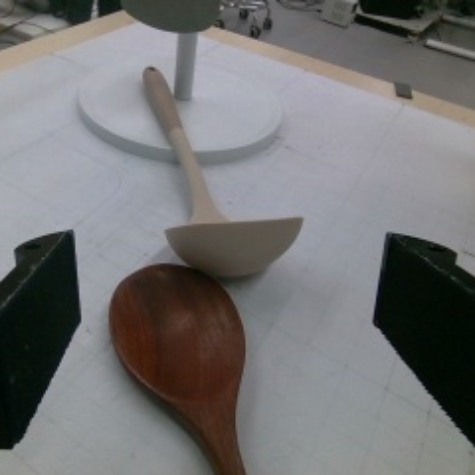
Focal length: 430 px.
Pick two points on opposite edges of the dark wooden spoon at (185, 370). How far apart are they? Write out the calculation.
True size: about 5.9 cm
Endpoints: (127, 370), (242, 370)
Size in the image = 242 - 127 = 115 px
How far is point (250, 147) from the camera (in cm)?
39.0
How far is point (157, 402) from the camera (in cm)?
22.0
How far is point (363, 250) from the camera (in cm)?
32.0
